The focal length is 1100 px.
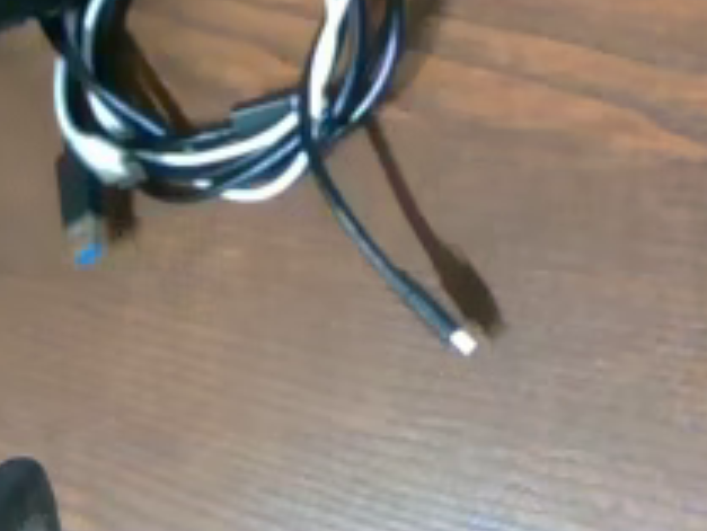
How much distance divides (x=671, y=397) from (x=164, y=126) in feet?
0.620

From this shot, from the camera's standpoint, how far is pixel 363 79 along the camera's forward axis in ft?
1.152

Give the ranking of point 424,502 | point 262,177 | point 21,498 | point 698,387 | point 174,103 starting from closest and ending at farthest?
1. point 21,498
2. point 698,387
3. point 424,502
4. point 262,177
5. point 174,103

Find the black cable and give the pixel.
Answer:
(404, 285)

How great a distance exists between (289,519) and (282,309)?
0.065 meters

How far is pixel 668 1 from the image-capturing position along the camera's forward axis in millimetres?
326

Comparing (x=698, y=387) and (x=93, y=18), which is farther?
(x=93, y=18)

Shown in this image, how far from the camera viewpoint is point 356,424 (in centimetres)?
34.5

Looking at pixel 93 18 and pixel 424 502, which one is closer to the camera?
pixel 424 502

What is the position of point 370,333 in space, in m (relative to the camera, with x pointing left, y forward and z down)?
(-0.006, 0.348, 0.021)

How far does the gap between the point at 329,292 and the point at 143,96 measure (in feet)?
0.344

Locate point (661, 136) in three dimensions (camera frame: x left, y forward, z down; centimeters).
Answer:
(-9.2, 32.0, -3.8)

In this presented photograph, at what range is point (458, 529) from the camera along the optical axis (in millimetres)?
328

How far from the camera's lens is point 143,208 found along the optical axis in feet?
1.274

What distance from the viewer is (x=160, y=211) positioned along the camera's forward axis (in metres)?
0.385

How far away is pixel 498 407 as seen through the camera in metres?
0.328

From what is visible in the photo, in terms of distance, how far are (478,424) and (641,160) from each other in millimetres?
92

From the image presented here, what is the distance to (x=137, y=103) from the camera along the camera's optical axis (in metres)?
0.397
